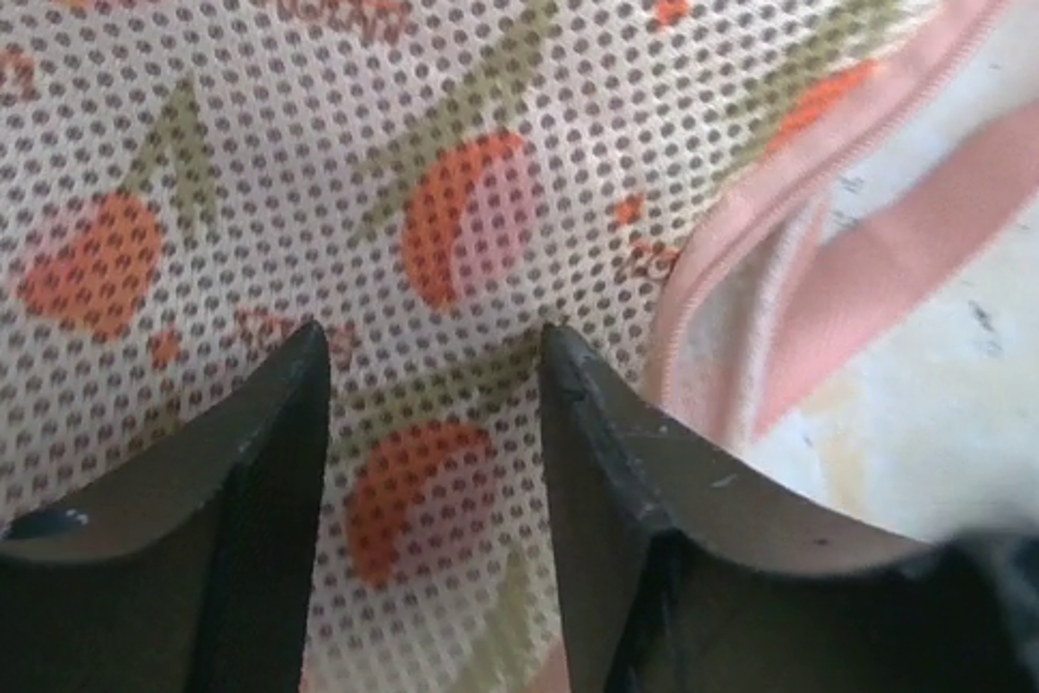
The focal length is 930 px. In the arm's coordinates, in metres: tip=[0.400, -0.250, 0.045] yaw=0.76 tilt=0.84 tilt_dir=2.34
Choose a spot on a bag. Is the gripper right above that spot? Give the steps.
Bag: pixel (209, 26)
Where the gripper would land: (435, 350)
Error right in the image ~ -0.031 m
Error up in the image ~ 0.047 m
Image right, in the arm's axes = (cos(yaw), sin(yaw)) = (cos(0.76), sin(0.76)) = (0.725, 0.689)
Image up, in the arm's axes = (-sin(yaw), cos(yaw)) = (-0.689, 0.725)
Move = error right * image right + error up * image up = -0.031 * (0.725, 0.689) + 0.047 * (-0.689, 0.725) = (-0.055, 0.013) m
New position = tip + move = (0.400, -0.250) + (-0.055, 0.013) = (0.345, -0.237) m
Distance to move = sqrt((-0.055)**2 + 0.013**2) = 0.057 m
Lined up (within 0.02 m)? 0.057 >= 0.02, so no
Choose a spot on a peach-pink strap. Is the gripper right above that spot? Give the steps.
Peach-pink strap: pixel (872, 273)
Where the gripper would land: (435, 350)
Error right in the image ~ 0.084 m
Error up in the image ~ 0.010 m
Image right, in the arm's axes = (cos(yaw), sin(yaw)) = (cos(0.76), sin(0.76)) = (0.725, 0.689)
Image up, in the arm's axes = (-sin(yaw), cos(yaw)) = (-0.689, 0.725)
Move = error right * image right + error up * image up = 0.084 * (0.725, 0.689) + 0.010 * (-0.689, 0.725) = (0.054, 0.065) m
New position = tip + move = (0.400, -0.250) + (0.054, 0.065) = (0.454, -0.185) m
Distance to move = sqrt(0.054**2 + 0.065**2) = 0.085 m
Lined up (within 0.02 m)? 0.085 >= 0.02, so no
